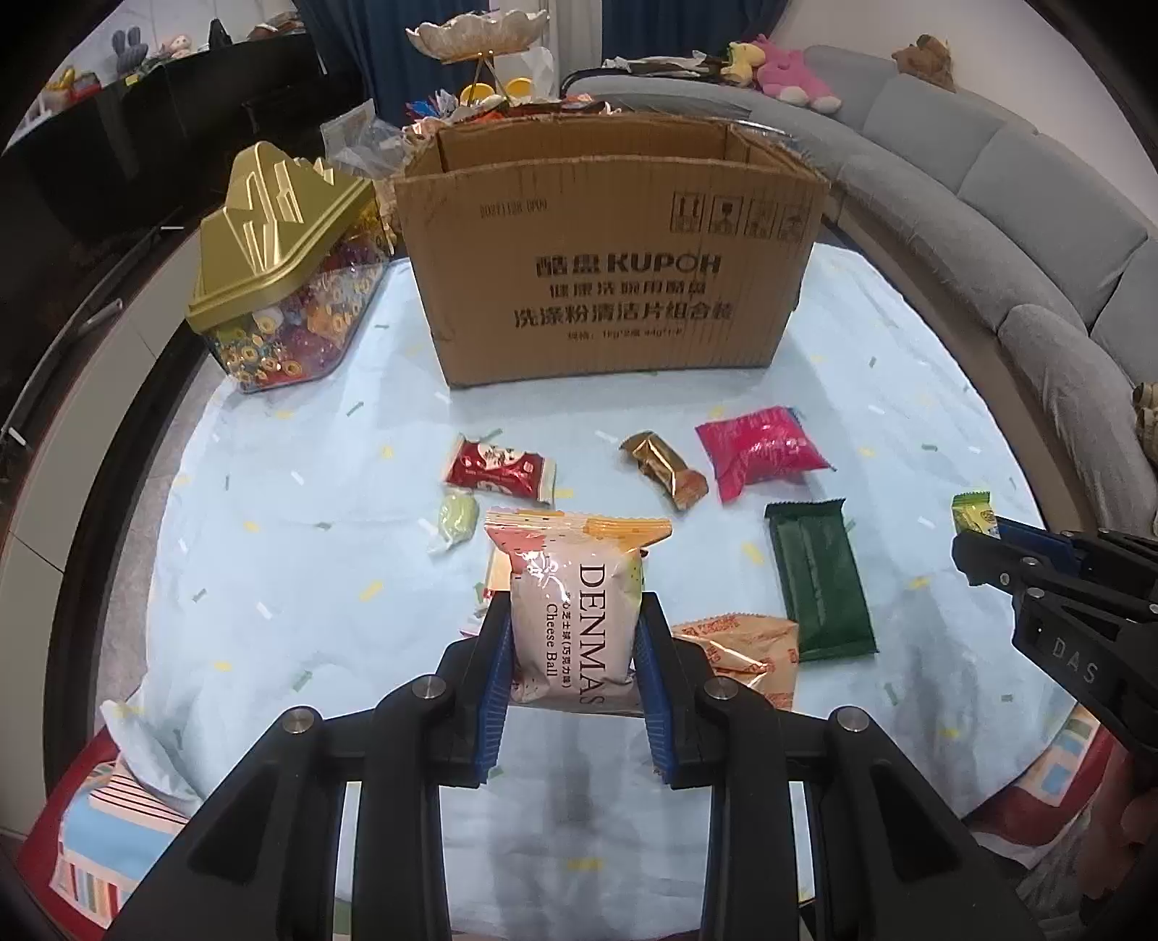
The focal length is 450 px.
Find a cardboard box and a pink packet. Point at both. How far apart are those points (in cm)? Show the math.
Cardboard box: pixel (609, 243), depth ~ 20.8 cm
Pink packet: pixel (761, 446), depth ~ 22.6 cm
Difference in the image plane ~ 13.5 cm
Depth difference = 22.6 - 20.8 = 1.8 cm
Distance = sqrt(difference in the image plane**2 + depth difference**2) = sqrt(13.5**2 + 1.8**2) = 13.6 cm
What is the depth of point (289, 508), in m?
0.247
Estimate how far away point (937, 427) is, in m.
0.267
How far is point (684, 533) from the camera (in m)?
0.233
